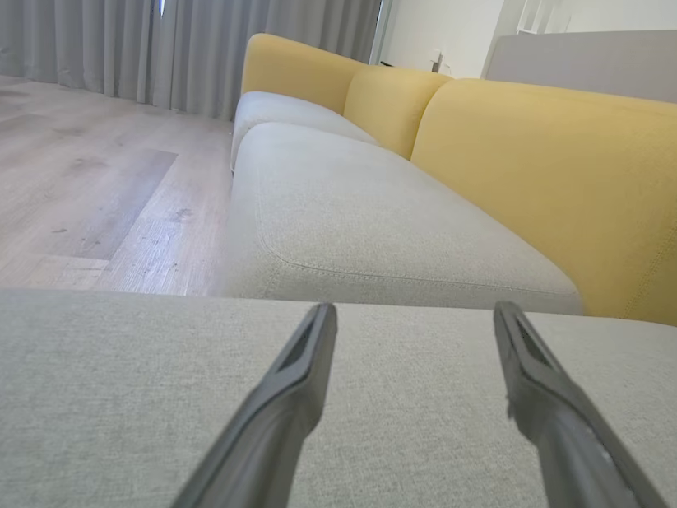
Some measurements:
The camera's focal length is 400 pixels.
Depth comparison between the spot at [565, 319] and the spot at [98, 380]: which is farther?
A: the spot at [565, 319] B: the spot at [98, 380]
A: the spot at [565, 319]

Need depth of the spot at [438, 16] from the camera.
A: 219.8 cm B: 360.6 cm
A: 219.8 cm

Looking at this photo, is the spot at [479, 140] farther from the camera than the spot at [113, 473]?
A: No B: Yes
B: Yes

